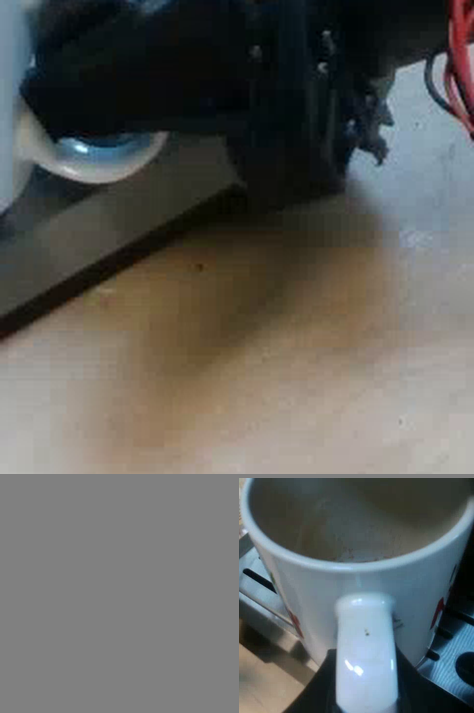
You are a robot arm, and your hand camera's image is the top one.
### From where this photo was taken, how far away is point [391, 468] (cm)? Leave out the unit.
39.7

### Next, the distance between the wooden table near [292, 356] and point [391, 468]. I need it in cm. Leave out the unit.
5.0

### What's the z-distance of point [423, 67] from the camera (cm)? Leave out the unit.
54.9

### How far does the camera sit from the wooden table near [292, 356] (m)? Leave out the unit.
0.424

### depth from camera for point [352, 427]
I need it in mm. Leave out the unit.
406

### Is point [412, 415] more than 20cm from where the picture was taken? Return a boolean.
true

